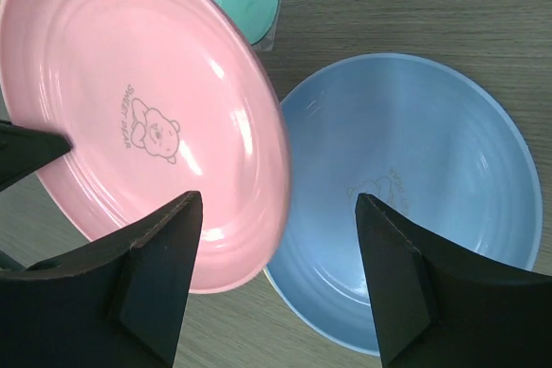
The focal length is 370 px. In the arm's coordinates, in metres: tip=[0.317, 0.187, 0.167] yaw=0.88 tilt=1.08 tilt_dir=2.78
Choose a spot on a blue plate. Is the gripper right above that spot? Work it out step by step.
Blue plate: pixel (395, 127)
Spot straight below the gripper: (290, 200)
Gap right in the picture ≈ 0.014 m
Gap up in the picture ≈ 0.051 m
Picture right, in the arm's axes = (cos(yaw), sin(yaw)) = (cos(0.88), sin(0.88)) = (0.637, 0.771)
Picture up, in the arm's axes = (-sin(yaw), cos(yaw)) = (-0.771, 0.637)
Move = gap right * picture right + gap up * picture up = 0.014 * (0.637, 0.771) + 0.051 * (-0.771, 0.637) = (-0.030, 0.043) m
Goal = tip + move = (0.317, 0.187) + (-0.030, 0.043) = (0.287, 0.230) m
Distance to move = sqrt((-0.030)^2 + 0.043^2) = 0.052 m
Lined up (within 0.02 m)? 0.052 >= 0.02, so no
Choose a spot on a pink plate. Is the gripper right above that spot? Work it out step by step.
Pink plate: pixel (121, 61)
Spot straight below the gripper: (290, 200)
Gap right in the picture ≈ -0.099 m
Gap up in the picture ≈ 0.075 m
Picture right, in the arm's axes = (cos(yaw), sin(yaw)) = (cos(0.88), sin(0.88)) = (0.637, 0.771)
Picture up, in the arm's axes = (-sin(yaw), cos(yaw)) = (-0.771, 0.637)
Move = gap right * picture right + gap up * picture up = -0.099 * (0.637, 0.771) + 0.075 * (-0.771, 0.637) = (-0.121, -0.029) m
Goal = tip + move = (0.317, 0.187) + (-0.121, -0.029) = (0.196, 0.158) m
Distance to move = sqrt((-0.121)^2 + (-0.029)^2) = 0.124 m
Lined up (within 0.02 m)? 0.124 >= 0.02, so no
